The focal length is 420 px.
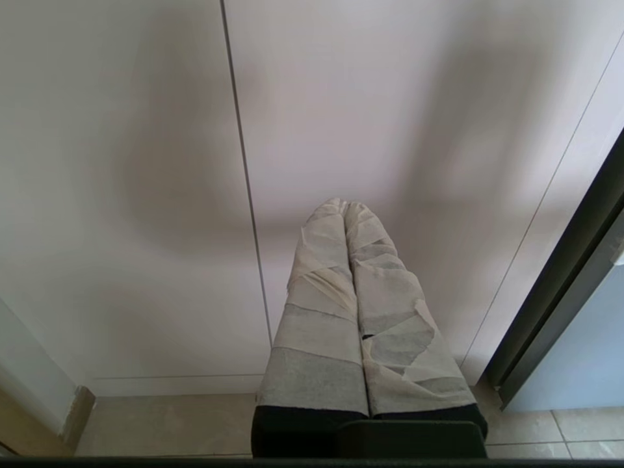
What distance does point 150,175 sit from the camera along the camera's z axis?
594 mm

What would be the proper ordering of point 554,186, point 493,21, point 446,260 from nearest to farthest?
point 493,21, point 554,186, point 446,260

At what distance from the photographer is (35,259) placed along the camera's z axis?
688 mm

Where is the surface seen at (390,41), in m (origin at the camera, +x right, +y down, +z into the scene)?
(0.088, -0.218, 0.489)

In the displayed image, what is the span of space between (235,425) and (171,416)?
15.8 centimetres

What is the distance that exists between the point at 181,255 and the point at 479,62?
0.516 meters

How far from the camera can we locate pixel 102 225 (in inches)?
25.65

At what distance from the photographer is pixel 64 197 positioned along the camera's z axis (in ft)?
1.991

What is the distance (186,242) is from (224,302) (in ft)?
0.564

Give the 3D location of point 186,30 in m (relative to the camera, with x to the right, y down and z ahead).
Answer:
(-0.136, -0.219, 0.464)

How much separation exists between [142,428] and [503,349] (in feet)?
2.895

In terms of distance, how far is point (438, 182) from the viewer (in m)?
0.641

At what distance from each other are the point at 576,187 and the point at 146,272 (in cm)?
70.6

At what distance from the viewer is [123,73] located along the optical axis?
0.492 metres

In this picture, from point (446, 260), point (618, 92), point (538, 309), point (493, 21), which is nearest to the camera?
point (493, 21)

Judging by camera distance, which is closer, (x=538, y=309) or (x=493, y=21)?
(x=493, y=21)

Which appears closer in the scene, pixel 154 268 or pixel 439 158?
pixel 439 158

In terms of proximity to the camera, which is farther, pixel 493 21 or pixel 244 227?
pixel 244 227

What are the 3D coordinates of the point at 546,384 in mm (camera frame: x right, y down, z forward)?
(523, 337, 970)

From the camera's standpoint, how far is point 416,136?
58.1 cm

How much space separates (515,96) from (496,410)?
0.846m

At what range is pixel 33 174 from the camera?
577mm

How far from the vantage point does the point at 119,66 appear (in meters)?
0.486
